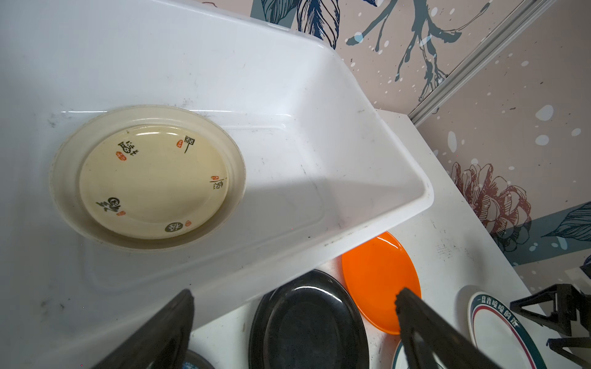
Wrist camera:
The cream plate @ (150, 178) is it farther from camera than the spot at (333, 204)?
No
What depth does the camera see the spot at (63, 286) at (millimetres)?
188 mm
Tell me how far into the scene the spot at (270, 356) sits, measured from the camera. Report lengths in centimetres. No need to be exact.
22 cm
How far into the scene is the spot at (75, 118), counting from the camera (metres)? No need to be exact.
0.26 m
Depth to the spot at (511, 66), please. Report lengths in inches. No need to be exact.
22 in
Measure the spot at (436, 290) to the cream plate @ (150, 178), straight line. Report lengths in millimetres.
493 mm
